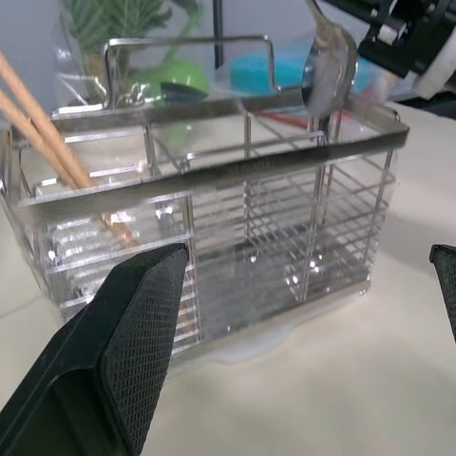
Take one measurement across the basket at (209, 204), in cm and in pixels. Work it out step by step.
Physical size ≈ 19.5 cm
Edge pixels: (29, 263), (404, 142)
Size in the image = √((404 - 29)² + (263 - 142)²) = 394 px
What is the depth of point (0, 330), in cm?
25.1
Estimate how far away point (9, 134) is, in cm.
17.6
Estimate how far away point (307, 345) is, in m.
0.256
